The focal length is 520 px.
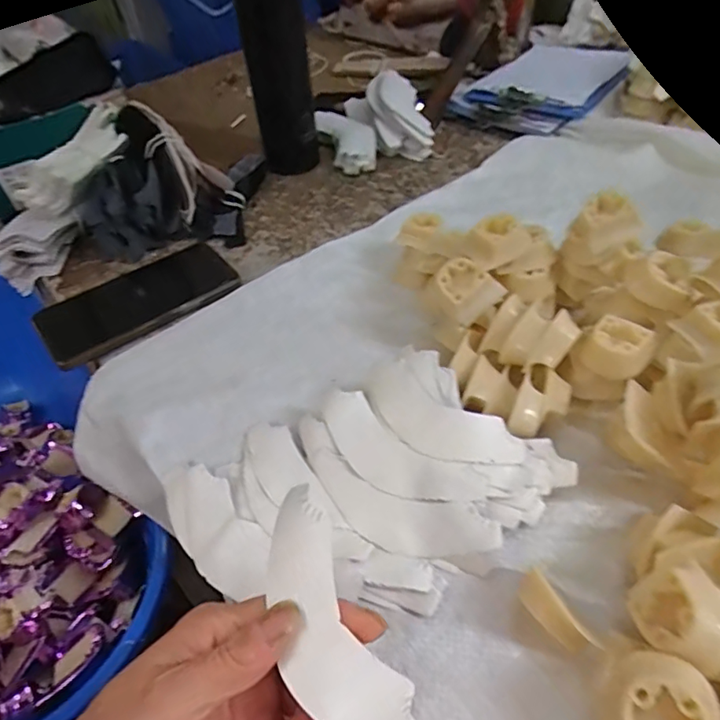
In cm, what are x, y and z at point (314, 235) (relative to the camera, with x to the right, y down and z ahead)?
(-4.6, -12.5, 52.1)

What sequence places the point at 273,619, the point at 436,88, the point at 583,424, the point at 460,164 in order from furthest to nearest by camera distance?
the point at 436,88 → the point at 460,164 → the point at 583,424 → the point at 273,619

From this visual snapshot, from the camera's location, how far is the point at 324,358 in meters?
0.41

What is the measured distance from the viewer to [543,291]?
37.8 centimetres

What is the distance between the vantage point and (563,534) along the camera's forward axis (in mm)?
303

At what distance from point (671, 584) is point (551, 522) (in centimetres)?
7.9

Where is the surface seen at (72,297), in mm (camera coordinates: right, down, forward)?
(-257, -56, 465)

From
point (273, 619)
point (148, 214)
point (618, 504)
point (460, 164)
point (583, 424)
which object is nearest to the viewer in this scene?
point (273, 619)

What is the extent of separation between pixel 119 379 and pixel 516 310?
293 mm

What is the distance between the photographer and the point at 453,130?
65.5cm

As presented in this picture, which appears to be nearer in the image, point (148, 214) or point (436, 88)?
point (148, 214)

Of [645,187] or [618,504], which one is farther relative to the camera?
[645,187]

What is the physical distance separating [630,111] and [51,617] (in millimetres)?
794

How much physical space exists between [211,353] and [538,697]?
307 millimetres

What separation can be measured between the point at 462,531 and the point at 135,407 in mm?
238

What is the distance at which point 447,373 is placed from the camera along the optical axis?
324 millimetres

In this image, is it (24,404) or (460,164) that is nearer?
(460,164)

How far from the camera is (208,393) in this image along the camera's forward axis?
38.2 cm

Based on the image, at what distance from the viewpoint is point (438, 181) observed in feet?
1.89

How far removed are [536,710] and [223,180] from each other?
526 mm

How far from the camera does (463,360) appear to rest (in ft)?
1.11

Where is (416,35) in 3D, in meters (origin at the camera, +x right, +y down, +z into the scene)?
(0.089, -0.513, 0.823)

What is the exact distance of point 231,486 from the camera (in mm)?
327
